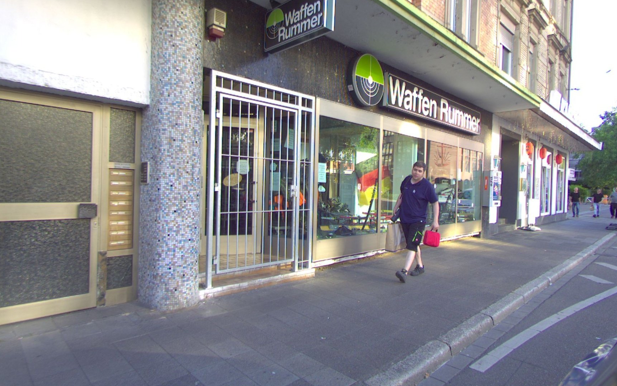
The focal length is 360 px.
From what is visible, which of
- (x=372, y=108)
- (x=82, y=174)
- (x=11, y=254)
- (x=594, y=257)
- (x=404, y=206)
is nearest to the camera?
(x=11, y=254)

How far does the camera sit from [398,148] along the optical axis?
8.32m

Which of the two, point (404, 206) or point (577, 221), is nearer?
point (404, 206)

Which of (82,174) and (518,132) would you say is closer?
(82,174)

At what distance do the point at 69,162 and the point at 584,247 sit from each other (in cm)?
1120

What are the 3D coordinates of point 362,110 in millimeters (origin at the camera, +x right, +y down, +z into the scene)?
(947, -1404, 6316)

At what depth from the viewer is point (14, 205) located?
11.1 ft

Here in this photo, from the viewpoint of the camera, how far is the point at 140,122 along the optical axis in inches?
165

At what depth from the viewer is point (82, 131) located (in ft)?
12.4

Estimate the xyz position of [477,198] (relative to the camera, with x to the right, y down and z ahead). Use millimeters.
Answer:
(5001, 157, 10713)

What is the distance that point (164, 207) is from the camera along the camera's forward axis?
12.6 ft

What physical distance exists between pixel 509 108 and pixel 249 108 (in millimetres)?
9143

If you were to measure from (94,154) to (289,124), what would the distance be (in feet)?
8.30

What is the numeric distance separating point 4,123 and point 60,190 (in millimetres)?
756

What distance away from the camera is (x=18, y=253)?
3403 mm

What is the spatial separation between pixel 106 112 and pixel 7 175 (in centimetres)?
110

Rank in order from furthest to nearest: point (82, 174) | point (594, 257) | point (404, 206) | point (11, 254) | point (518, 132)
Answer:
point (518, 132), point (594, 257), point (404, 206), point (82, 174), point (11, 254)

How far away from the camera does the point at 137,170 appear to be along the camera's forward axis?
164 inches

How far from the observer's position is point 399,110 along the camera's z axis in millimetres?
7177

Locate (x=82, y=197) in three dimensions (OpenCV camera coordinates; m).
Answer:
(-2.42, 0.05, 3.76)

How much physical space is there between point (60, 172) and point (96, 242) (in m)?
0.80

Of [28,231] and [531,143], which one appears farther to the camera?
[531,143]

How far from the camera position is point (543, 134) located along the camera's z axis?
49.7 feet
